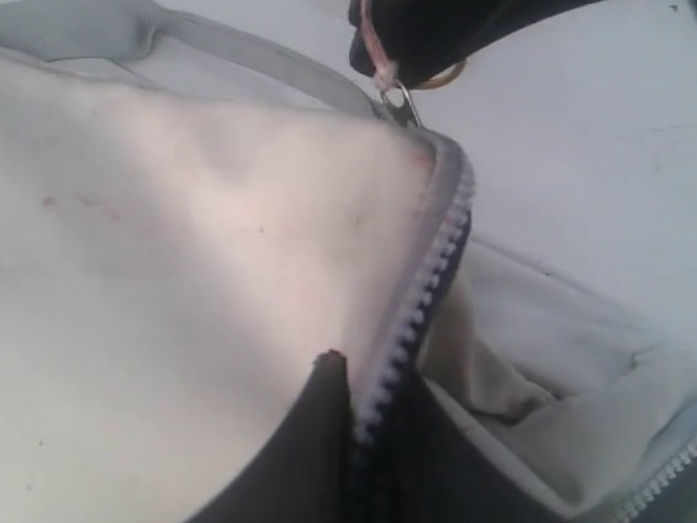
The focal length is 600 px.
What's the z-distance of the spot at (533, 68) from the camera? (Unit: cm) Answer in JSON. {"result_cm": 30.8}
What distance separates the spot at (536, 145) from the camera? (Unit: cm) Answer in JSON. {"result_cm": 29.3}
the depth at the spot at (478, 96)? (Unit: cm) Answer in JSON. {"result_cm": 30.2}
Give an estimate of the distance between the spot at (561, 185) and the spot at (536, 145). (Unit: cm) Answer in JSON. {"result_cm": 2.4}
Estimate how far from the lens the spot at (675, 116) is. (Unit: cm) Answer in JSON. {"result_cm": 30.0}
